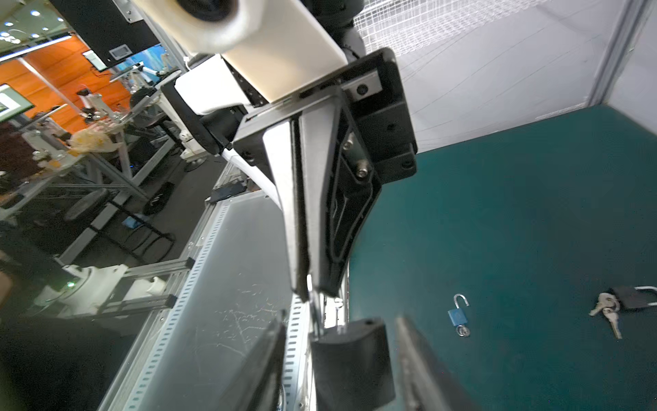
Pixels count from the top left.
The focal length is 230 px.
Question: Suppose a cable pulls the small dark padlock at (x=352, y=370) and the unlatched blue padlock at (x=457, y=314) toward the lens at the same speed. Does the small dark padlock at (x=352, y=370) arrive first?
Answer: Yes

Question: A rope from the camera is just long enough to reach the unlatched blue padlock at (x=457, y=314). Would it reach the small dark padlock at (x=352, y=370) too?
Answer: Yes

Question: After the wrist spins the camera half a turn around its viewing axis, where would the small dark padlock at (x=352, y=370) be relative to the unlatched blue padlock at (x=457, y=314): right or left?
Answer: Right

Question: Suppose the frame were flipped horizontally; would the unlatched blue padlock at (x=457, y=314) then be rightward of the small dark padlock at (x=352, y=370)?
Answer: No

